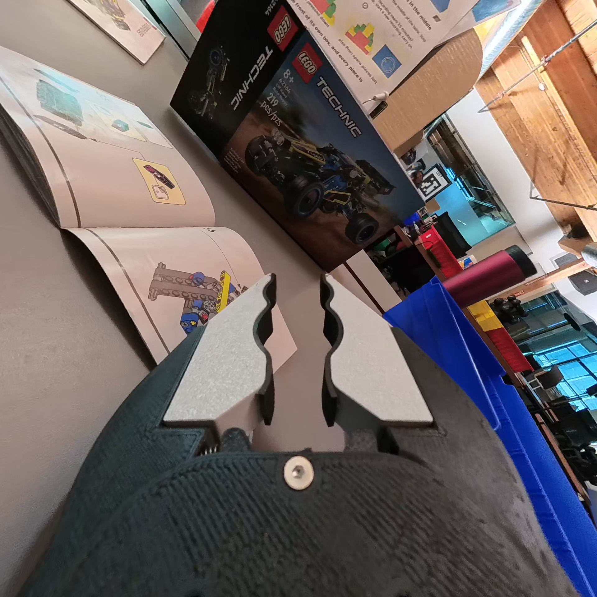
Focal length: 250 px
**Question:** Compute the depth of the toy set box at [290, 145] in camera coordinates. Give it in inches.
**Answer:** 10 in

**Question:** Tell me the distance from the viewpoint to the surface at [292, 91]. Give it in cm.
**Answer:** 23 cm

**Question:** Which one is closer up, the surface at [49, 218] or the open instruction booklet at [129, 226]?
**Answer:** the surface at [49, 218]

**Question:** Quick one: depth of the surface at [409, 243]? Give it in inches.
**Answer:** 59 in

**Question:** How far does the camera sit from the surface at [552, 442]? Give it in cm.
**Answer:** 216 cm

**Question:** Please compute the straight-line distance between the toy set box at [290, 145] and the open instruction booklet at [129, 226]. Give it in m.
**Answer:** 0.18 m

